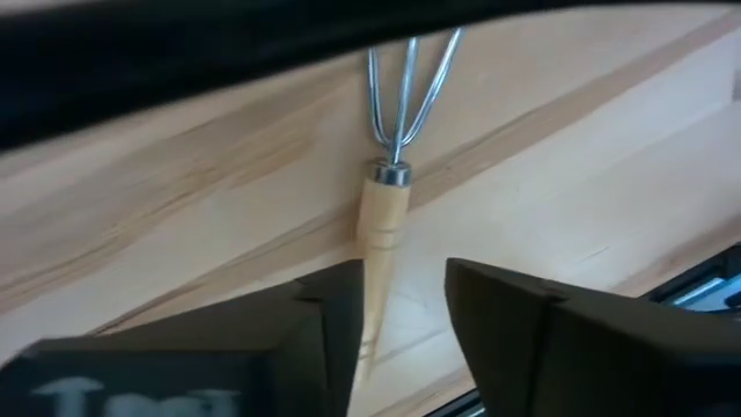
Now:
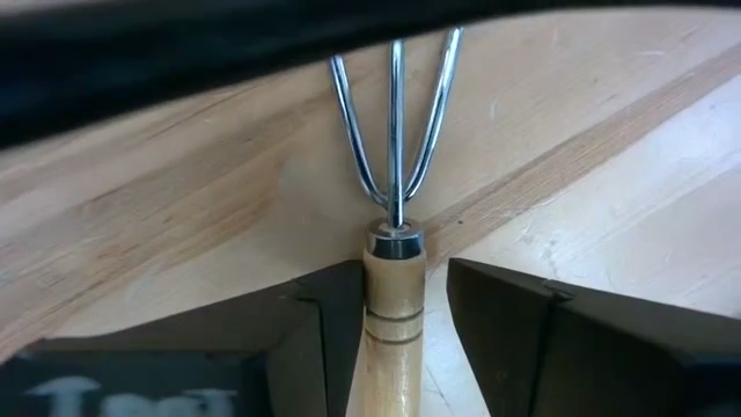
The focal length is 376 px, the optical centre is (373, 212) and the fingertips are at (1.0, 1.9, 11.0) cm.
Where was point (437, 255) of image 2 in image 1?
[423, 194]
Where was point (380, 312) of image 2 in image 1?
[371, 225]
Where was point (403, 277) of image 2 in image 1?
[391, 200]
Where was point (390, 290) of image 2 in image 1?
[381, 209]
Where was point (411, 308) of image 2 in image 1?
[395, 225]
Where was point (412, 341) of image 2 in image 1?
[392, 249]
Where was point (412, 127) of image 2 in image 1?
[418, 89]
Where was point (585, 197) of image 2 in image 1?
[548, 153]
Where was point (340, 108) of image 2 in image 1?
[368, 76]
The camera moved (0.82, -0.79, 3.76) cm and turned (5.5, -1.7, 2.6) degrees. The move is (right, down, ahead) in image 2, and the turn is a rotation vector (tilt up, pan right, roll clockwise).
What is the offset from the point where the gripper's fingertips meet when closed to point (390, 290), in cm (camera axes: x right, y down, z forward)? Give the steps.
Same point in image 1: (381, 209)
Lens distortion: small
Without the rotation = (381, 209) rotated by (-5.5, 1.7, -2.6) degrees = (393, 245)
Disparity in y = 245 - 290 = -45 px
Pixels from centre = 245 - 212 = 33 px
Depth = (focal length × move down - pixels from centre × move ahead) / disparity = (376 × (-0.79) - 33 × 3.76) / (-45) = (-297.04 - 124.08) / (-45) = -421.12 / (-45) = 9.4 cm
Right of the camera = (x - centre x) × depth / focal length = (390 - 373) × 9.4 / 376 = 0.4 cm
Down from the camera = (y - centre y) × depth / focal length = (290 - 212) × 9.4 / 376 = 2.0 cm
From the fingertips = (right, down, depth) - fingertips = (0.4, 2.0, 9.4) - (1.0, 1.9, 11.0) = (-0.6, 0.1, -1.6) cm
Would the fingertips close on that exact spot? yes
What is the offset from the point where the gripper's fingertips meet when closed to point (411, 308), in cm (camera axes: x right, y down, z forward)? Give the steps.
Same point in image 1: (395, 225)
Lens distortion: small
Without the rotation = (395, 225) rotated by (-5.5, 1.7, -2.6) degrees = (408, 260)
Disparity in y = 260 - 308 = -48 px
Pixels from centre = 260 - 212 = 48 px
Depth = (focal length × move down - pixels from centre × move ahead) / disparity = (376 × (-0.79) - 48 × 3.76) / (-48) = (-297.04 - 180.48) / (-48) = -477.52 / (-48) = 9.9 cm
Right of the camera = (x - centre x) × depth / focal length = (411 - 373) × 9.9 / 376 = 1.0 cm
Down from the camera = (y - centre y) × depth / focal length = (308 - 212) × 9.9 / 376 = 2.5 cm
From the fingertips = (right, down, depth) - fingertips = (1.0, 2.5, 9.9) - (1.0, 1.9, 11.0) = (0.0, 0.6, -1.1) cm
Would the fingertips close on that exact spot? yes
